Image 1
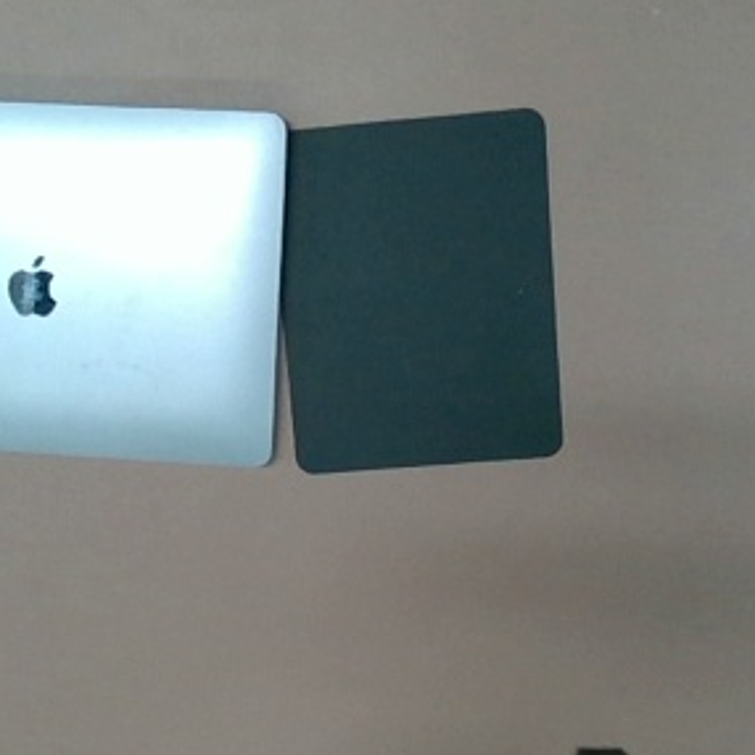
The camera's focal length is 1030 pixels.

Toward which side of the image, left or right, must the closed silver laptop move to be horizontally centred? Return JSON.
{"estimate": "right"}
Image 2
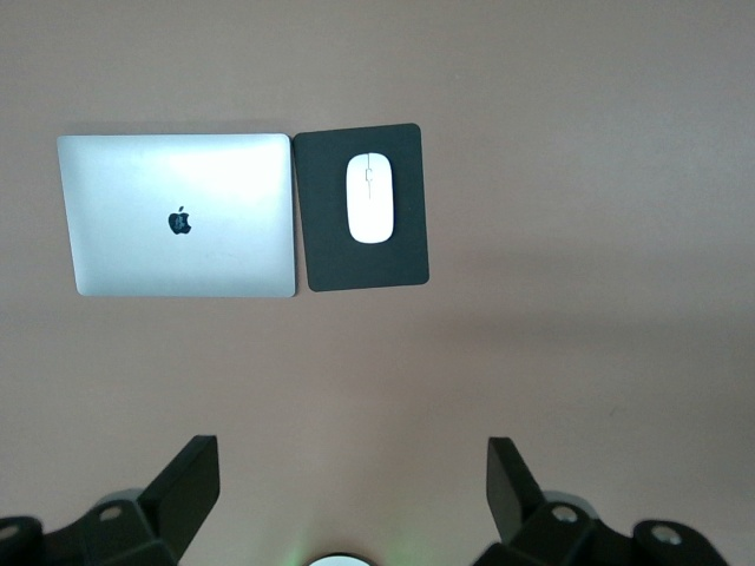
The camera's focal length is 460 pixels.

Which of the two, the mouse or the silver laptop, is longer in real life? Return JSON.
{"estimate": "silver laptop"}
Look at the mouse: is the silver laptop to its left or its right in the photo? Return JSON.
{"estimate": "left"}
